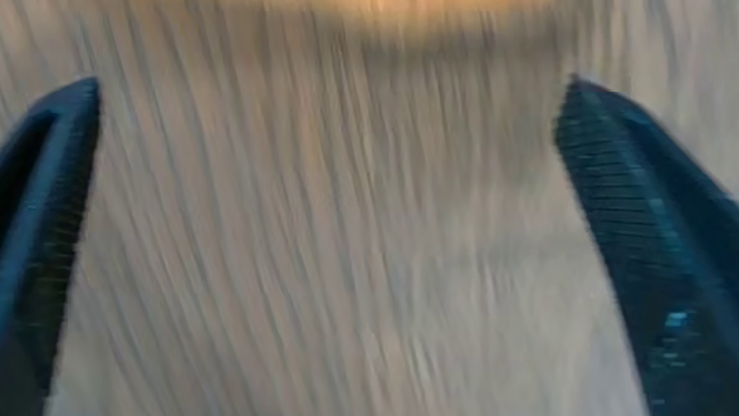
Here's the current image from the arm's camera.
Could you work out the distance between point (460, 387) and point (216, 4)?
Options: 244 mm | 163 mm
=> 163 mm
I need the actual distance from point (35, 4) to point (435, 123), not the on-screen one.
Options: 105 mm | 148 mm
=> 105 mm
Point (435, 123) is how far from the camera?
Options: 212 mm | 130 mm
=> 212 mm
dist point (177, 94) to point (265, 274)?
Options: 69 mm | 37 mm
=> 69 mm
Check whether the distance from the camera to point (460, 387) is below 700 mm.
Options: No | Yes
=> Yes
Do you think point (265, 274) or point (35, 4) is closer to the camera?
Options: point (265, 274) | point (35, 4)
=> point (35, 4)
